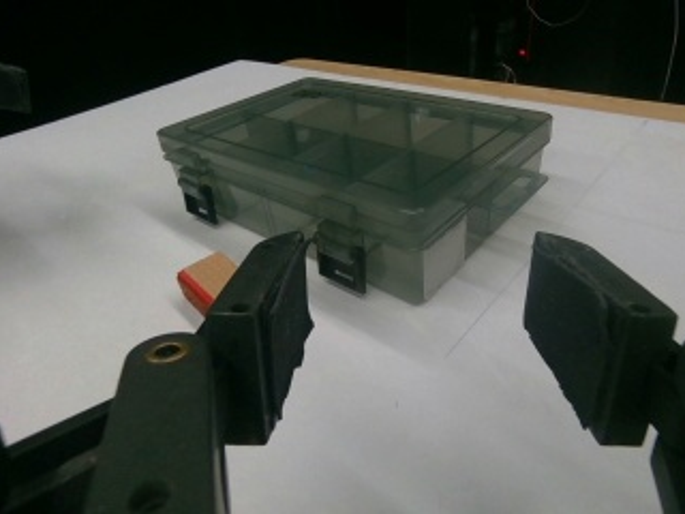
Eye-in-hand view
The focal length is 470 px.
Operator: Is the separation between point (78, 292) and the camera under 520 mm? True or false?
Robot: True.
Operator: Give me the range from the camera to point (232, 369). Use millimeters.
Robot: 75 mm.
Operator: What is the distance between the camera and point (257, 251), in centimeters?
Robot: 9.7 cm.
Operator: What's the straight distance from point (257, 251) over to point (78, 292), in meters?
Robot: 0.191 m.
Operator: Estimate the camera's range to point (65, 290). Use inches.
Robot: 9.9 in.
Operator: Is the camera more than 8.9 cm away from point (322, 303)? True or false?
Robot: True.
